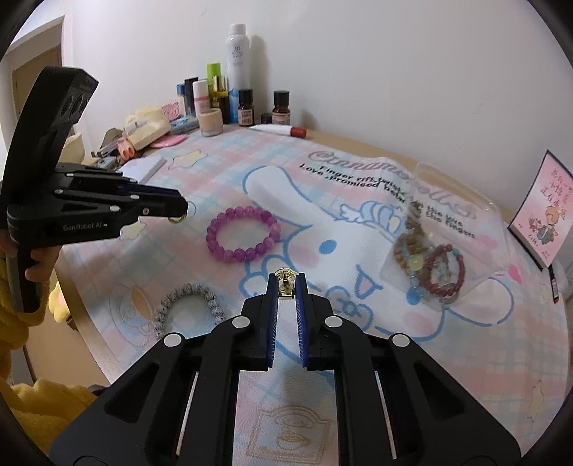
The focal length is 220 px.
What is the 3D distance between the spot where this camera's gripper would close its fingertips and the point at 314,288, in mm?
40

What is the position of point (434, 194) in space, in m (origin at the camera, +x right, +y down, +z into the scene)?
(0.218, -0.047, 0.267)

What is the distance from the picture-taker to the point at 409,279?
16.8cm

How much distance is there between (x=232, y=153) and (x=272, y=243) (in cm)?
20.1

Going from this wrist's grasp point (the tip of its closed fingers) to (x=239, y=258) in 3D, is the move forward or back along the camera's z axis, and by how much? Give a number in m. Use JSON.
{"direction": "forward", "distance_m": 0.051}

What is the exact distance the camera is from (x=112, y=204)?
0.110 metres

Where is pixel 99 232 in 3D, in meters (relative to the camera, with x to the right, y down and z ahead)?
(-0.108, 0.003, 0.093)

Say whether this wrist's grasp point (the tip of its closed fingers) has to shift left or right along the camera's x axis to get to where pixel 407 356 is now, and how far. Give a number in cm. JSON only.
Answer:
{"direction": "right", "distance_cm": 3.9}

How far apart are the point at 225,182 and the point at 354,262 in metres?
0.183

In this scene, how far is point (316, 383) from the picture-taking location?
0.111 meters

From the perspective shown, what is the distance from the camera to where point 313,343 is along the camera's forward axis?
71 millimetres

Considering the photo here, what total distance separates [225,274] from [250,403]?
10.2cm

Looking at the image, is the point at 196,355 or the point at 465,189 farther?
the point at 465,189

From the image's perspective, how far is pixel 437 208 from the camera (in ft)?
0.808

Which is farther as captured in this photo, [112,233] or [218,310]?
[218,310]

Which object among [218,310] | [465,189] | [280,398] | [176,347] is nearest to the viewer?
[176,347]

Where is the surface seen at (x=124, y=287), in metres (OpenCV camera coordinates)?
(-0.143, 0.054, 0.152)

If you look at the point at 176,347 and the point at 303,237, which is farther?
the point at 303,237

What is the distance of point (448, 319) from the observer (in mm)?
137

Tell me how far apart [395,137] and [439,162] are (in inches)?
4.05

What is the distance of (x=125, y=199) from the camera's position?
0.120 m

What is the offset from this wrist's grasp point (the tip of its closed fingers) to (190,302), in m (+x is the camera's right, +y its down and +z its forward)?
(-0.074, 0.021, 0.021)

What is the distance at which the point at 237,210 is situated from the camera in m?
0.220

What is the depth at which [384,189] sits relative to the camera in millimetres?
248

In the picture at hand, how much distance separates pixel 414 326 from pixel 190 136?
1.553ft

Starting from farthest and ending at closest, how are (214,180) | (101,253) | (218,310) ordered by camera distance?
(214,180) → (101,253) → (218,310)

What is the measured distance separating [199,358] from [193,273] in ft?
0.384
